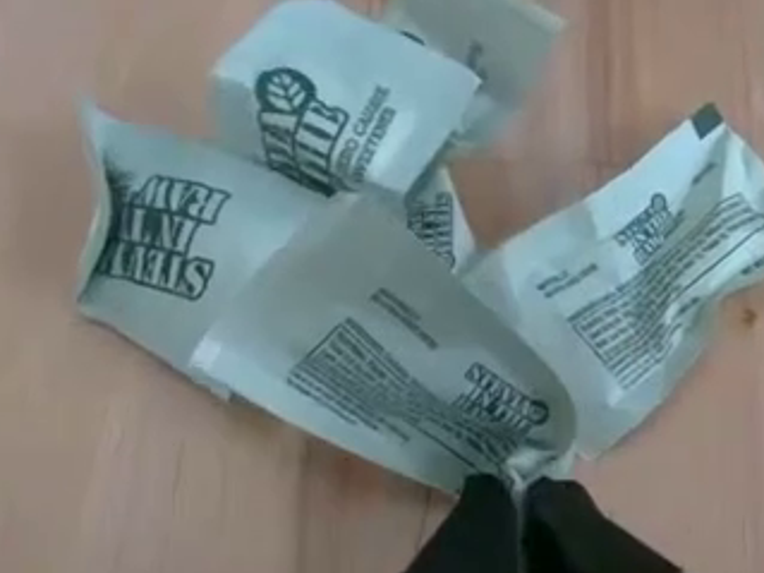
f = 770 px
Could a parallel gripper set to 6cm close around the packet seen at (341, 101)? Yes
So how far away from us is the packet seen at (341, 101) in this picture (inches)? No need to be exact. 5in
